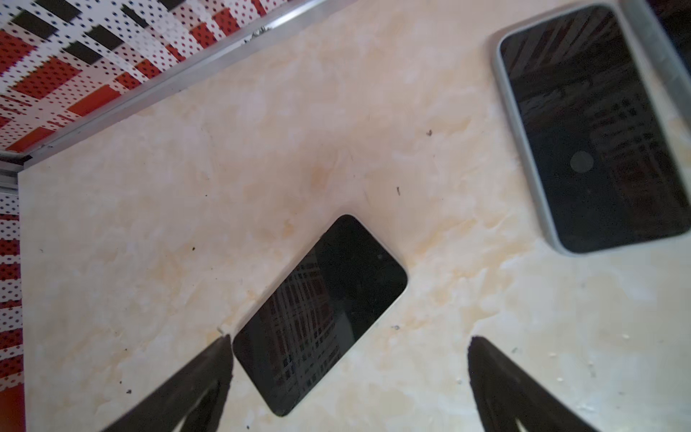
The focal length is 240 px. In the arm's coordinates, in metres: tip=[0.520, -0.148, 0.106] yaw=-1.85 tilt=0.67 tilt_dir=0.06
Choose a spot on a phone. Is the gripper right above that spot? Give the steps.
Phone: at (321, 314)
Where the gripper would land: (377, 309)
Offset right in the image ≈ -0.043 m
Offset up in the image ≈ -0.006 m
Image right, in the arm's axes = (cos(yaw), sin(yaw)) = (cos(-1.85), sin(-1.85)) = (-0.276, -0.961)
Image up, in the arm's axes = (-sin(yaw), cos(yaw)) = (0.961, -0.276)
Move = offset right · image right + offset up · image up = -0.043 · (-0.276, -0.961) + (-0.006) · (0.961, -0.276) = (0.006, 0.043) m
Target = tip + move = (0.520, -0.148) + (0.006, 0.043) = (0.526, -0.105) m
Distance to move = √(0.006² + 0.043²) = 0.043 m
Lined up (within 0.02 m)? 0.043 ≥ 0.02, so no
